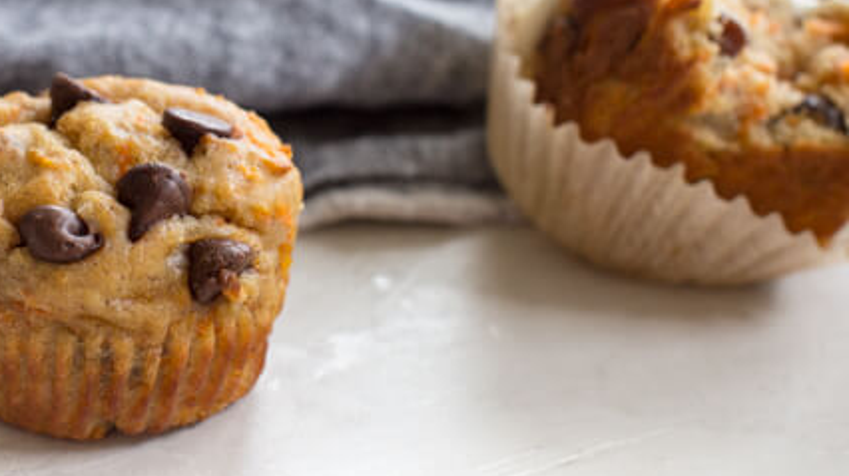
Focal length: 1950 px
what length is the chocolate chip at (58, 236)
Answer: I make the chocolate chip at (58, 236) about 0.5 in.
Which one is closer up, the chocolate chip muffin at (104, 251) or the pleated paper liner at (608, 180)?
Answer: The chocolate chip muffin, by the look of it.
